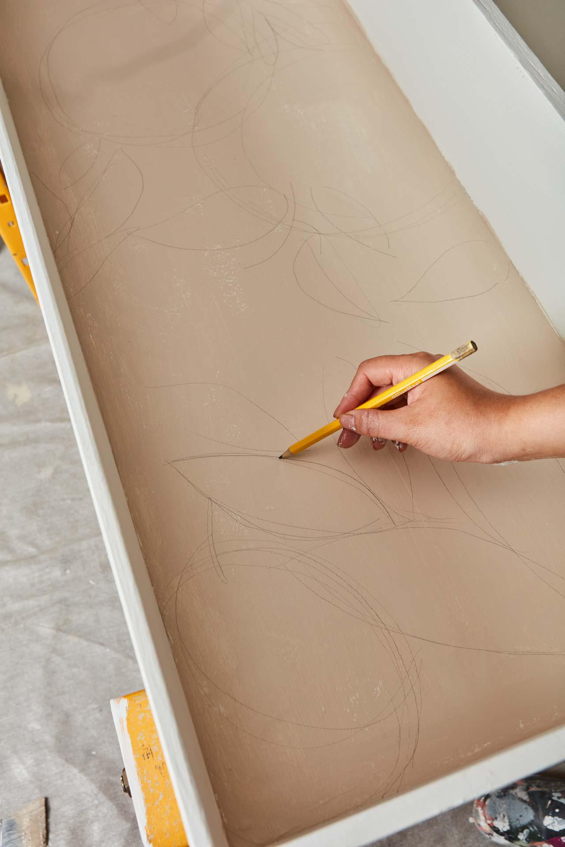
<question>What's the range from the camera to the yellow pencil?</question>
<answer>Maybe 582 mm.</answer>
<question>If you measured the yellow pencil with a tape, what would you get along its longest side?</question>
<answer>About 165 mm, I think.</answer>
